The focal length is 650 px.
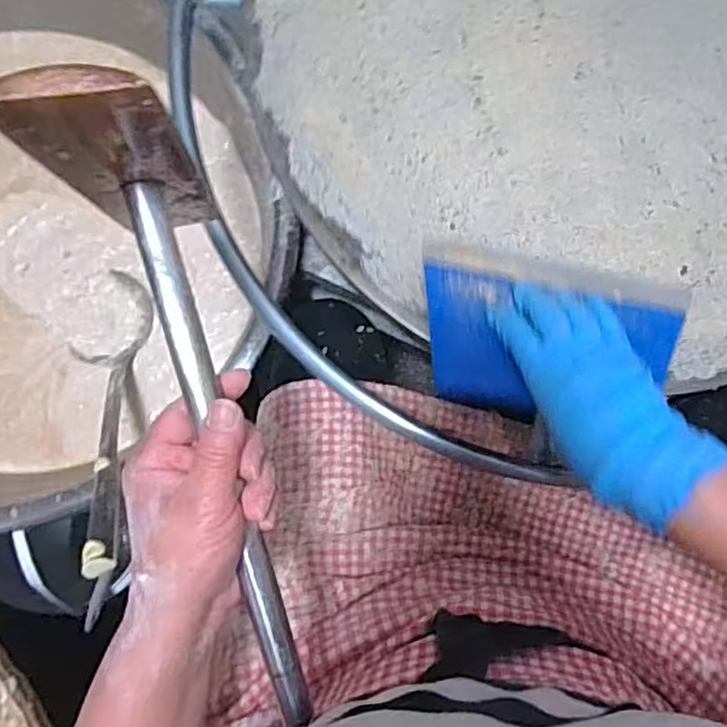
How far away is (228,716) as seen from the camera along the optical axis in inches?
17.01

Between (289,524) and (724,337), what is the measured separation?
1.224 ft

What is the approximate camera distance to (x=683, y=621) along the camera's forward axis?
0.491 metres

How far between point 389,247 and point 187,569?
0.921ft

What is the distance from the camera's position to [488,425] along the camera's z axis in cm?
60.0

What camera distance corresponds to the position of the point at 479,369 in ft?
1.370

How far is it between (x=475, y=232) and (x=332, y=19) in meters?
0.200

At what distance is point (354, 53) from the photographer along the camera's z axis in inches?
20.50

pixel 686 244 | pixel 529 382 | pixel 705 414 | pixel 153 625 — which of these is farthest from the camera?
pixel 705 414

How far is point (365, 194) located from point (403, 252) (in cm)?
5.2

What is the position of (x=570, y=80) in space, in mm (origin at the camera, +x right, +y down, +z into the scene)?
(169, -225, 513)

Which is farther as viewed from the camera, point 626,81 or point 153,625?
point 626,81

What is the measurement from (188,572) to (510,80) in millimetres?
428

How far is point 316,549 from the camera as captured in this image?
1.649 ft

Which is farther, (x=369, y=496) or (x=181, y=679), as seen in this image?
(x=369, y=496)

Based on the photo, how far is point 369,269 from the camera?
19.58 inches

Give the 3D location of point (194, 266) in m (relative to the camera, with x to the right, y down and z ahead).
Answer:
(-0.184, -0.108, 0.778)

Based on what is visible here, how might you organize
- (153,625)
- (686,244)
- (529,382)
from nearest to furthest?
1. (153,625)
2. (529,382)
3. (686,244)

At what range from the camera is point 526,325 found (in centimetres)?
41.3

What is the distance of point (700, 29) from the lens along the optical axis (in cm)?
51.6

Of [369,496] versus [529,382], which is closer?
[529,382]

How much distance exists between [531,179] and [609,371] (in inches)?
7.65

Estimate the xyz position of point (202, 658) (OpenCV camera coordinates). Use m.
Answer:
(-0.079, 0.152, 0.339)
